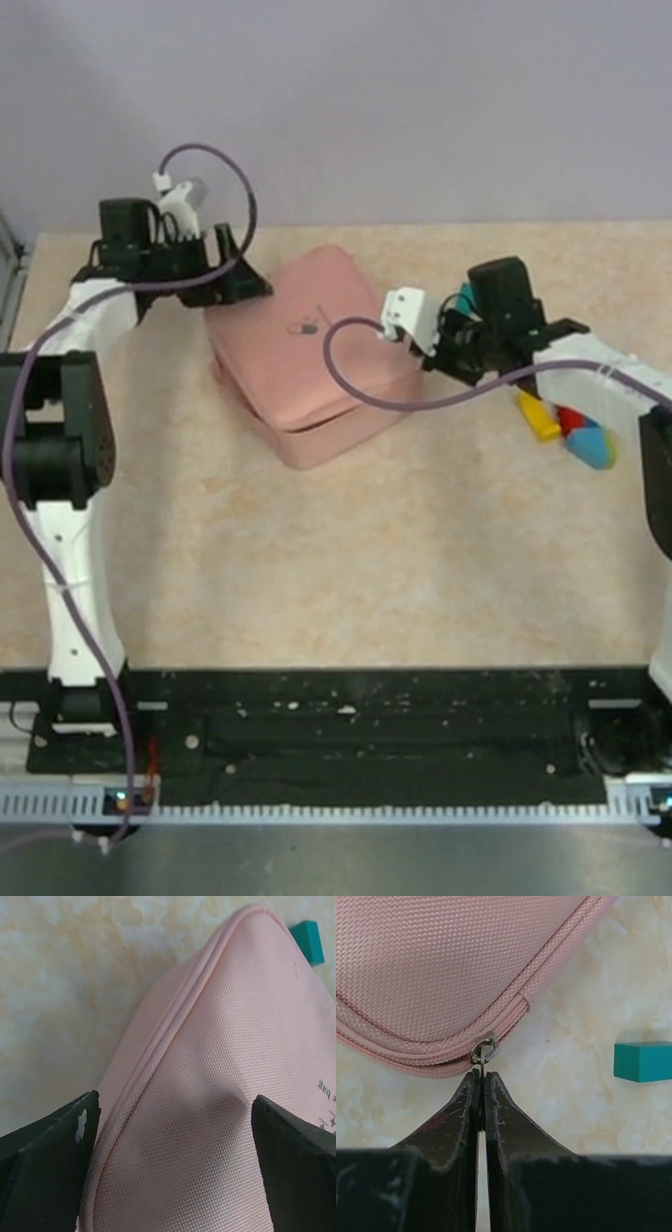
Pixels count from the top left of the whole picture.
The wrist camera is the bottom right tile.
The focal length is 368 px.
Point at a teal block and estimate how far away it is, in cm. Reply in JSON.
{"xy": [652, 1060], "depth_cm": 25.2}
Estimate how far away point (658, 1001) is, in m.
0.285
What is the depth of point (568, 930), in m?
0.131
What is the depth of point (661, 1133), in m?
0.297
